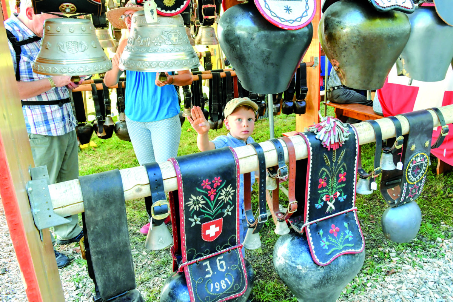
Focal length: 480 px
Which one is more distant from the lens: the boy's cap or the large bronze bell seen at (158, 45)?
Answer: the boy's cap
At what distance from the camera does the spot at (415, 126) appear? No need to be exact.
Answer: 7 feet
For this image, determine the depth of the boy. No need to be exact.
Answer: 9 feet
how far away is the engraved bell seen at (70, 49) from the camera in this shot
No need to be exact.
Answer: 7 feet
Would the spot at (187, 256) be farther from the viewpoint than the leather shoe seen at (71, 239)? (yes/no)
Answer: no
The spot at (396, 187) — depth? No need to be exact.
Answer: 8 feet
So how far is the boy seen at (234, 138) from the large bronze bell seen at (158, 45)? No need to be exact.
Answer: 3 feet
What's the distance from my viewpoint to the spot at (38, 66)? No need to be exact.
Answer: 7 feet
